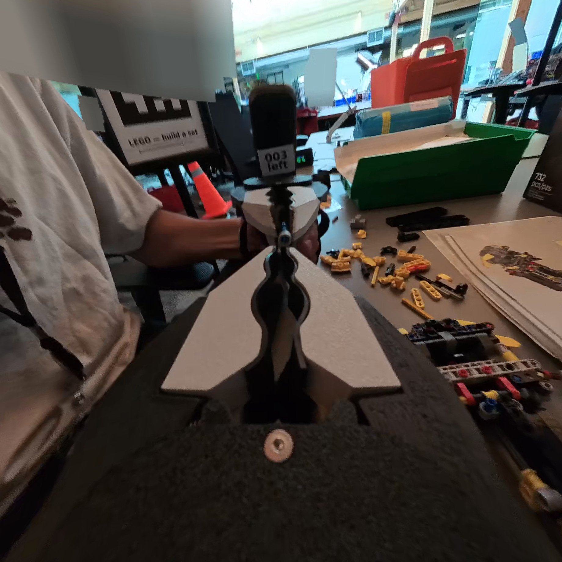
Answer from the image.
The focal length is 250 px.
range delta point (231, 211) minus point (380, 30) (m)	-1.84
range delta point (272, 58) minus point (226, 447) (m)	4.78
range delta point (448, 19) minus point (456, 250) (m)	4.11
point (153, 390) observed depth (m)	0.06
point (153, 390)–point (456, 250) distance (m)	0.39
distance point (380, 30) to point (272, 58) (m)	2.10
